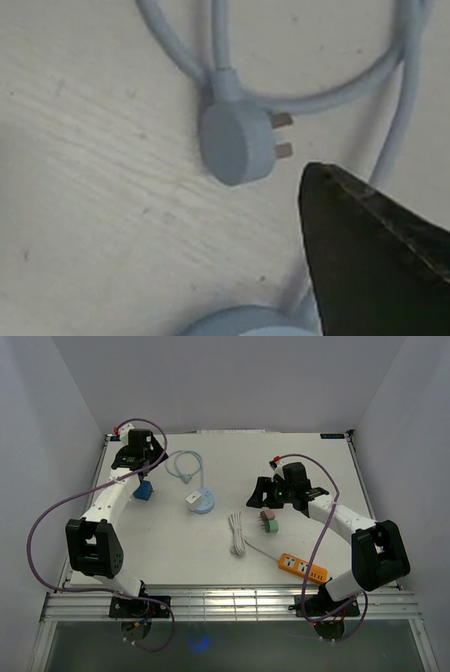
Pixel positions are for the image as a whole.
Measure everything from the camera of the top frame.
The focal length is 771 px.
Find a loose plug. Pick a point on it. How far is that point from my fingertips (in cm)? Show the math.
Where the fingertips would meet: at (89, 179), depth ~ 14.9 cm
Loose plug: at (243, 140), depth ~ 32.6 cm
Ahead = object depth - fingertip depth = 32.6 - 14.9 = 17.7 cm
Right of the fingertips ~ 5.9 cm
Down from the fingertips ~ 0.3 cm
Total distance = sqrt(ahead**2 + right**2 + down**2) = sqrt(17.7**2 + 5.9**2 + 0.3**2) = 18.7 cm
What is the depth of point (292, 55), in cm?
36.5
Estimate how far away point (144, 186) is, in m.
0.344
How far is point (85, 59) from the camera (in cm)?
33.8
